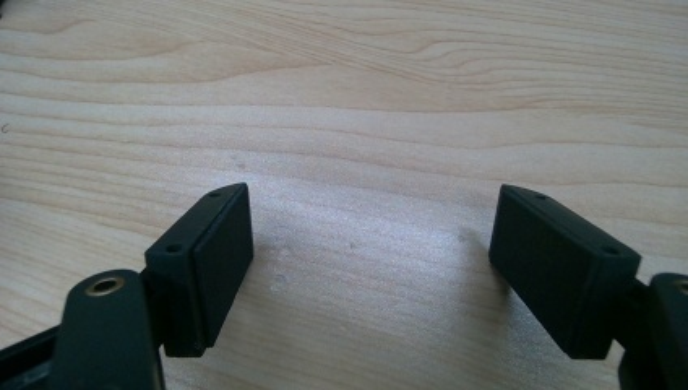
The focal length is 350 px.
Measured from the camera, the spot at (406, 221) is 4 inches away.
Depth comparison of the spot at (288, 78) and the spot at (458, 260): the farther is the spot at (288, 78).
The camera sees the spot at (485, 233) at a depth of 4 inches.
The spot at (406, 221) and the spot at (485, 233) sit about 1 inch from each other.
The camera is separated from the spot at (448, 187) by 5 inches.
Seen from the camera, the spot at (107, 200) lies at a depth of 4 inches.
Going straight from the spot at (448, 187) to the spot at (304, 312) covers 2 inches.
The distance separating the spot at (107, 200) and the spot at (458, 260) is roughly 4 inches.
